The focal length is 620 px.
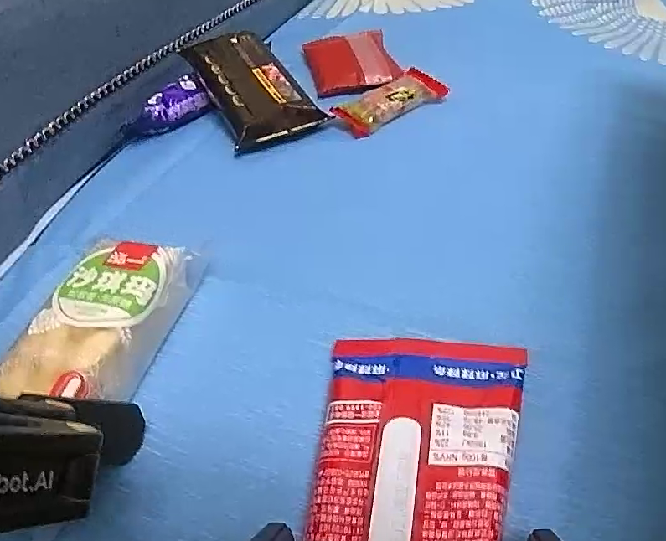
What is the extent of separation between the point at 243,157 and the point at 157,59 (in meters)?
0.118

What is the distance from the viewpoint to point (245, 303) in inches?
9.53

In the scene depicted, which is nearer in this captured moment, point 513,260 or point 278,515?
point 278,515

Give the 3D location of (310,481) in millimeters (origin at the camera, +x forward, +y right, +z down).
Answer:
(178, -7, 62)

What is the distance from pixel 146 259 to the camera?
0.737 ft

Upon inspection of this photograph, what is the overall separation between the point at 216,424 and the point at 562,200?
0.615ft

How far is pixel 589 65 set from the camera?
40.7cm

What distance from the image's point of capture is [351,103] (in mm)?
346

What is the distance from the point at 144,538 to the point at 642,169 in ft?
0.950

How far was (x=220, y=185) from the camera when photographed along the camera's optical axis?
312 millimetres

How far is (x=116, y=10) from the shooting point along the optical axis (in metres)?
0.339

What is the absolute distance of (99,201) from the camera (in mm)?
318

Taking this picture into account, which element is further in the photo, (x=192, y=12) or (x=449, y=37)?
(x=449, y=37)

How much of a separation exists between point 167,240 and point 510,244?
151mm

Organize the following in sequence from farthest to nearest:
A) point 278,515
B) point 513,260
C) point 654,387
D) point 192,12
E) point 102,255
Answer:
point 192,12 > point 513,260 > point 102,255 > point 654,387 > point 278,515

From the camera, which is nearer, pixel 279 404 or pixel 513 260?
pixel 279 404

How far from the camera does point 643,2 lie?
0.489 m

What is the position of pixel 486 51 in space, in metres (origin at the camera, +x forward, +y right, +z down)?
(0.427, 0.105, -0.162)

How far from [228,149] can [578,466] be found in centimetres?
24.7

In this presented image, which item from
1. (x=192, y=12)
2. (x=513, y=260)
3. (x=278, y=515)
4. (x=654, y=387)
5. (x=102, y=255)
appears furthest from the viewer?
(x=192, y=12)

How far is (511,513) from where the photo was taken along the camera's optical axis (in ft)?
0.542

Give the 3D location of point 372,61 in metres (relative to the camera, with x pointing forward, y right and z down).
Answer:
(0.386, 0.022, -0.135)

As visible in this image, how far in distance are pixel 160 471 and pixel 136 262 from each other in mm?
78
